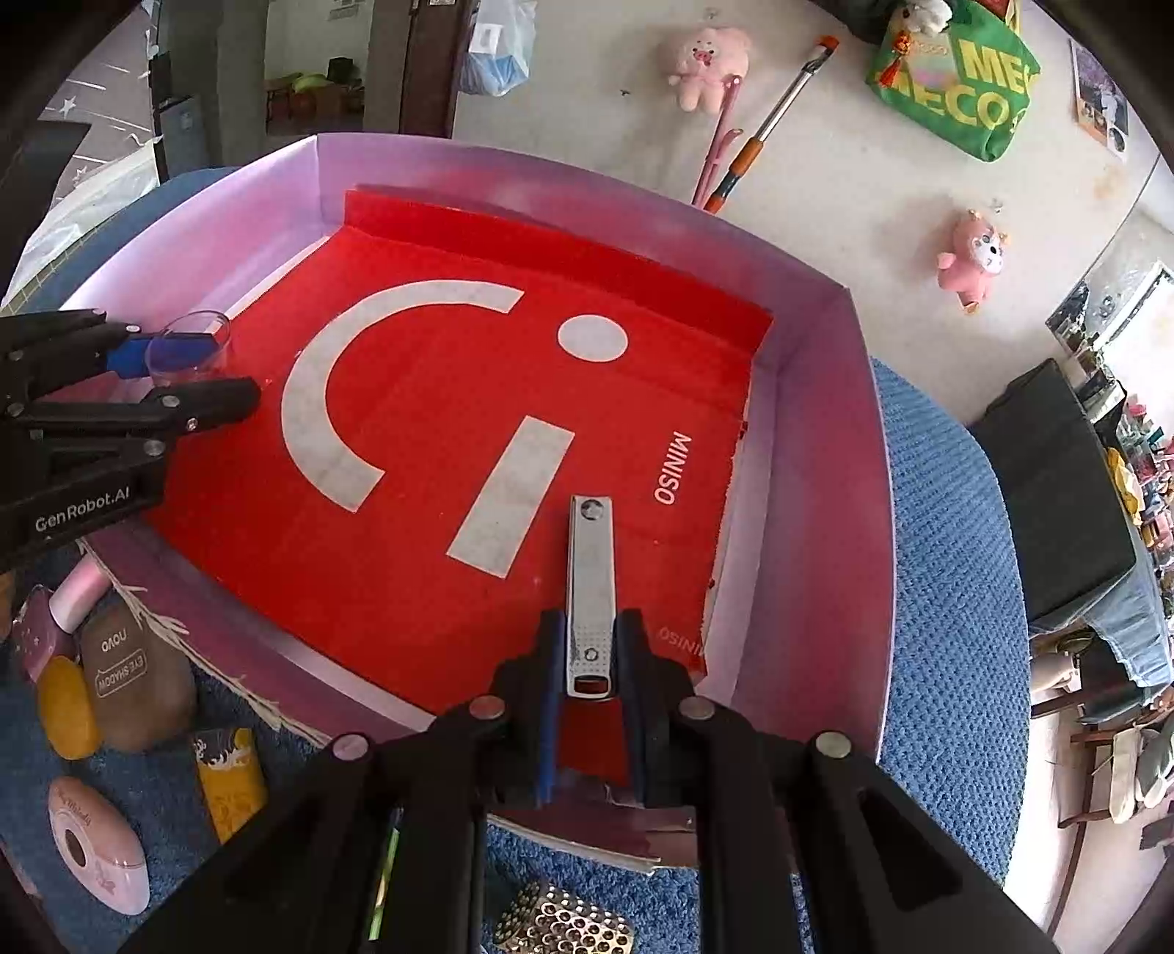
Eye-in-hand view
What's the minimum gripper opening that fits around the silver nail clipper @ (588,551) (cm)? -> The width of the silver nail clipper @ (588,551) is 1.4 centimeters.
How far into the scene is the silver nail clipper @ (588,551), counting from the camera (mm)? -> The range from the camera to the silver nail clipper @ (588,551) is 134 millimeters.
